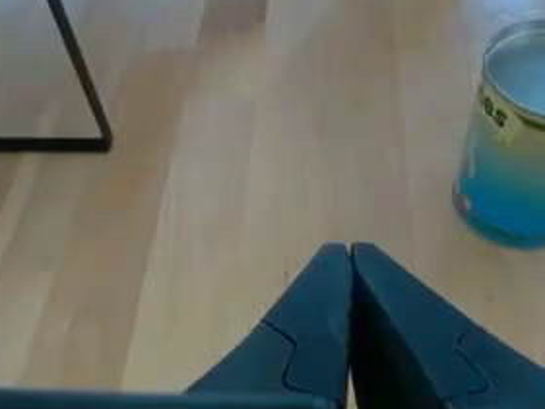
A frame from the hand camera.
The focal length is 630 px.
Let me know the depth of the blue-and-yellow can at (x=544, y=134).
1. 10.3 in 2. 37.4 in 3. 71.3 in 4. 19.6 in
1
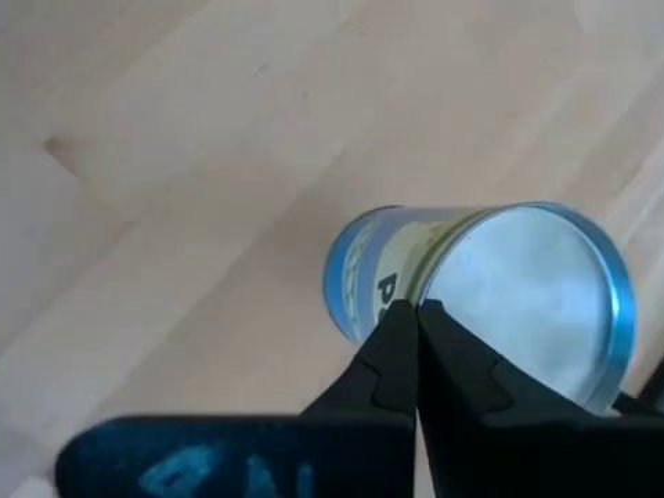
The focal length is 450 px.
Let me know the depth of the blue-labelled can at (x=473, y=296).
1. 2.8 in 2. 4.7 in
2
